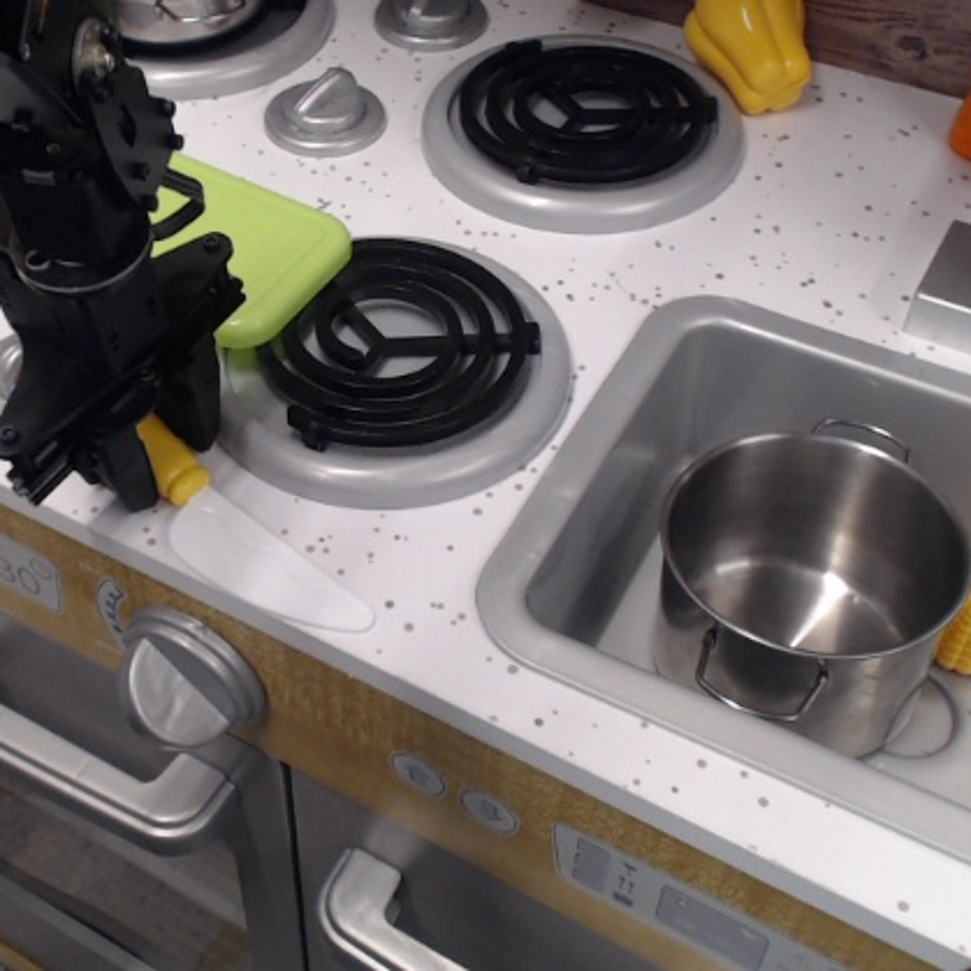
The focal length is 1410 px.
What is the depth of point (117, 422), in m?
0.428
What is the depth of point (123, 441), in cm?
43.2
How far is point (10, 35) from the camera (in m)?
0.307
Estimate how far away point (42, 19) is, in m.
0.314
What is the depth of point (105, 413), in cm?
43.4
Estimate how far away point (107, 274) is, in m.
0.383
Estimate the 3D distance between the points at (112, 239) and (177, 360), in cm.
7.5
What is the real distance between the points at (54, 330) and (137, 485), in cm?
6.2
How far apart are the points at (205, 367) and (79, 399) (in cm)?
5.1
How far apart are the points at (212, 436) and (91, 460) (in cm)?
5.5
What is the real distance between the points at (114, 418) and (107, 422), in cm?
0.5
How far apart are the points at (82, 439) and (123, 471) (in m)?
0.019
